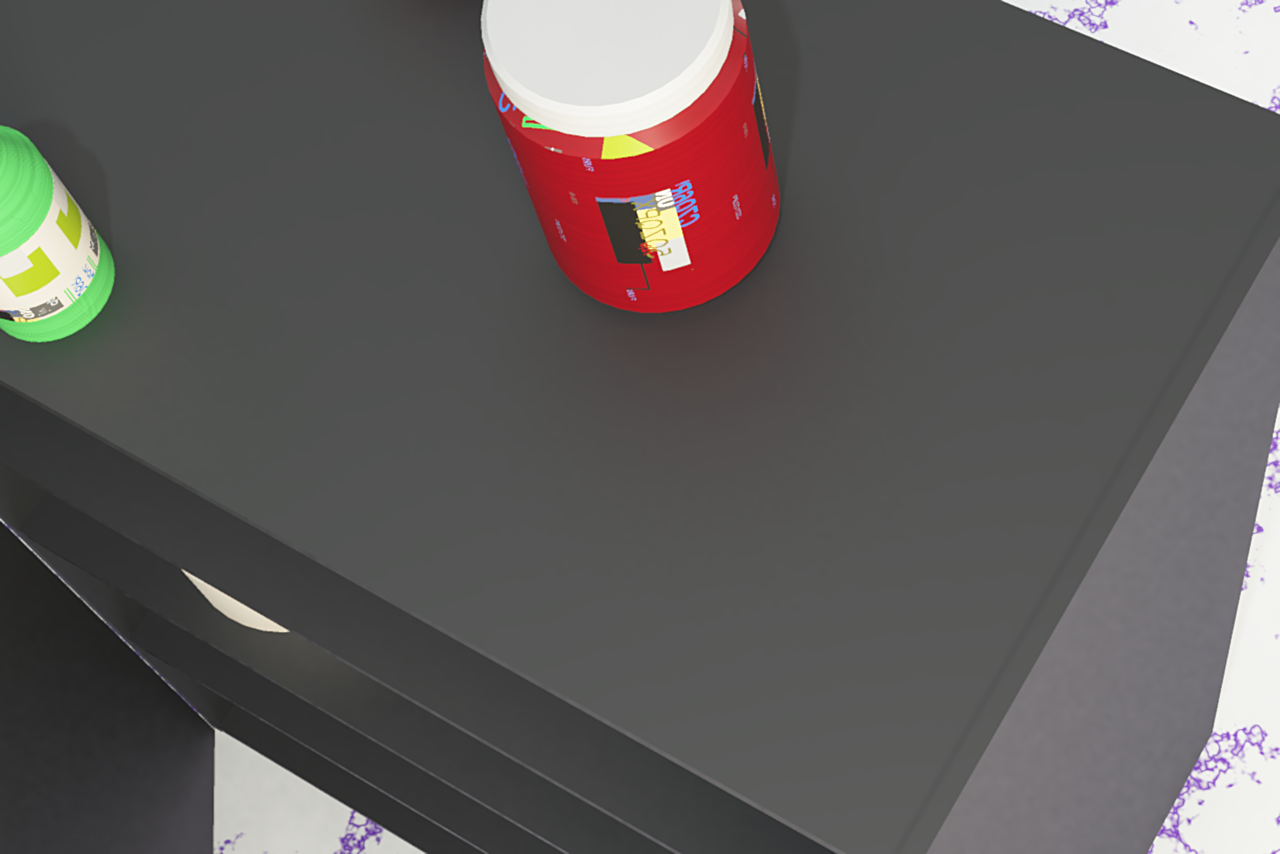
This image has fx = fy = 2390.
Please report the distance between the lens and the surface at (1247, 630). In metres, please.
1.36
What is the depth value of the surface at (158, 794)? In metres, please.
1.31
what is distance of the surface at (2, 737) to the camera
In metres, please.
1.10
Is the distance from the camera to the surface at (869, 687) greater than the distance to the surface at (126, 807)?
No
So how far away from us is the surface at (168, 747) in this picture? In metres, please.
1.34
